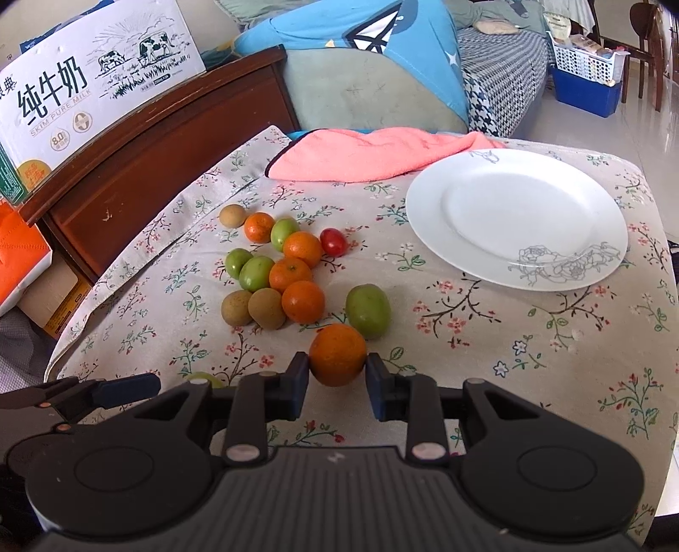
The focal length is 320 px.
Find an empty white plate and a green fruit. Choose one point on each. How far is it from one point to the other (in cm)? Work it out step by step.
Empty white plate: pixel (515, 216), depth ≈ 23.3 cm
Green fruit: pixel (368, 311), depth ≈ 18.8 cm
Gap across the image ≈ 15.3 cm
Depth gap = 23.3 - 18.8 = 4.5 cm
Distance = √(gap across the image² + depth gap²) = √(15.3² + 4.5²) = 15.9 cm
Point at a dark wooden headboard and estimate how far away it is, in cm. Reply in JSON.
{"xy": [169, 127], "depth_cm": 36.2}
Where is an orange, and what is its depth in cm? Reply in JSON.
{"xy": [337, 354], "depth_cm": 13.5}
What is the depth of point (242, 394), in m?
0.080
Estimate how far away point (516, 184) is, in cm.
26.1
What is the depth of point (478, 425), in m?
0.067
